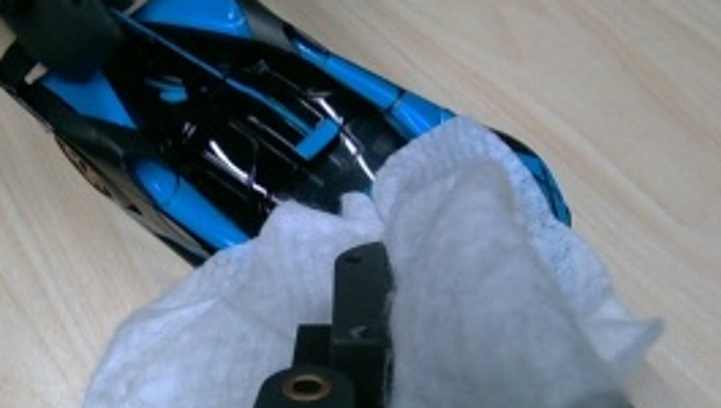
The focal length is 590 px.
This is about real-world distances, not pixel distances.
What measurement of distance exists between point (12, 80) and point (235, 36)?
56 millimetres

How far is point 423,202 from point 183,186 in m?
0.062

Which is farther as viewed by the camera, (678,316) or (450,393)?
(678,316)

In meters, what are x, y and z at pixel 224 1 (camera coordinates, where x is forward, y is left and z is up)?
(0.164, 0.037, 0.055)

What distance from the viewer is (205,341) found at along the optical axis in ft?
0.296

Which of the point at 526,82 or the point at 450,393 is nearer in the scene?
the point at 450,393

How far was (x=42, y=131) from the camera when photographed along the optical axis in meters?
0.179

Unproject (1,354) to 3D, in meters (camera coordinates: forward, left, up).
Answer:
(0.137, 0.087, -0.036)

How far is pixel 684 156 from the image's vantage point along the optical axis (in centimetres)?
16.7

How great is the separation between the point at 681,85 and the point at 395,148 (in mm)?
107

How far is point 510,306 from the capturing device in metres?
0.073

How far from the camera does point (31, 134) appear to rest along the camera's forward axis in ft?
0.584

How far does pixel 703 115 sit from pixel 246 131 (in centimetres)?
13.1

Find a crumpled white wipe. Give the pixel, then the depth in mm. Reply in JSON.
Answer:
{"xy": [477, 276], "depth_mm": 79}

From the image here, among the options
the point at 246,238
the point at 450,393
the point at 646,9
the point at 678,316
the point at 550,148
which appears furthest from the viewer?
the point at 646,9

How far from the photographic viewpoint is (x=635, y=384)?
0.130 metres

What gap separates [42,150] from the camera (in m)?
0.174

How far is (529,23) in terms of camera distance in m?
0.200

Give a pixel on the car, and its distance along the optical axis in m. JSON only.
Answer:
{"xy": [219, 102], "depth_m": 0.141}
